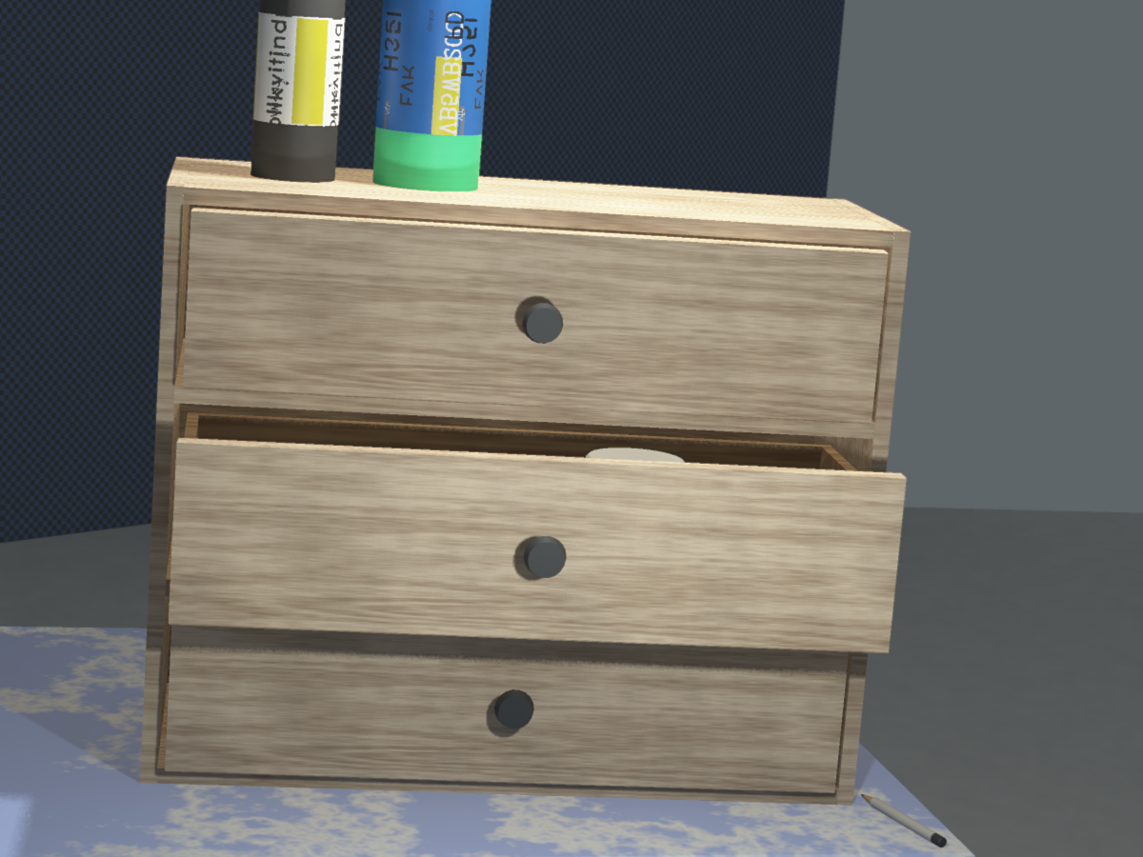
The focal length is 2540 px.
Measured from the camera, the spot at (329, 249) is 171 cm away.
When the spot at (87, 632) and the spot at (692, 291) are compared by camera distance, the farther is the spot at (87, 632).
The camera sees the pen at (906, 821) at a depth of 180 cm.
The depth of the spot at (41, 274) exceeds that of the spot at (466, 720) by 382 cm.
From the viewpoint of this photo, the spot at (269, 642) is 176 cm away.
